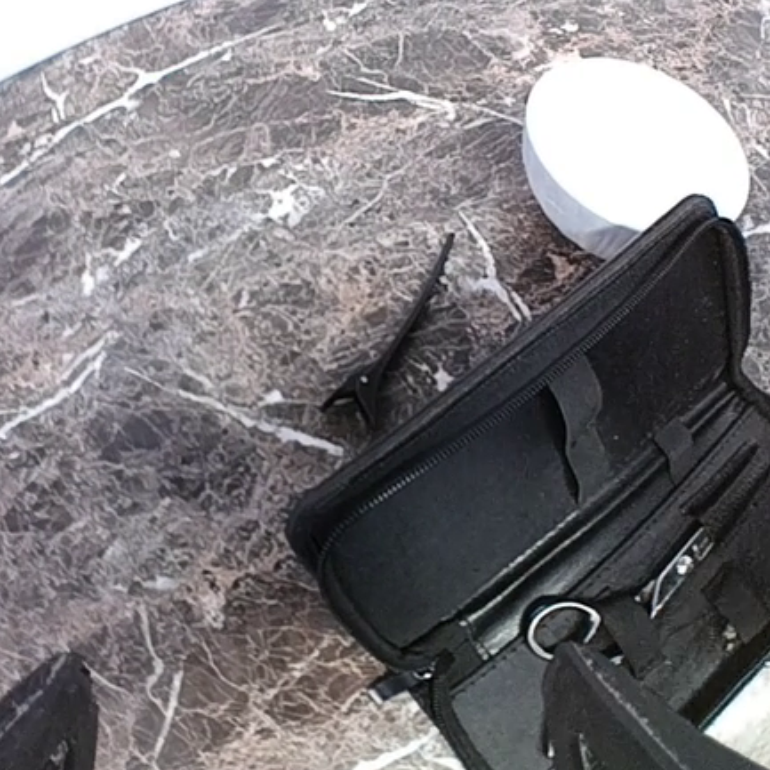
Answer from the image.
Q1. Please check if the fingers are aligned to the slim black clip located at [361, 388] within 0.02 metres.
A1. No

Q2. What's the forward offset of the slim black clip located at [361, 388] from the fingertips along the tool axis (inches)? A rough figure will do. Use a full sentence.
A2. The slim black clip located at [361, 388] lies ahead of the gripper tips, along the gripper axis, by 7 inches.

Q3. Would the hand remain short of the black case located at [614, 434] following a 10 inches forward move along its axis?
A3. No

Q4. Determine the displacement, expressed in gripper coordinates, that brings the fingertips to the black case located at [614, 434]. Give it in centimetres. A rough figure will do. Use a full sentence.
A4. You'd move 12 centimetres to the right, 3 centimetres down and 13 centimetres forward.

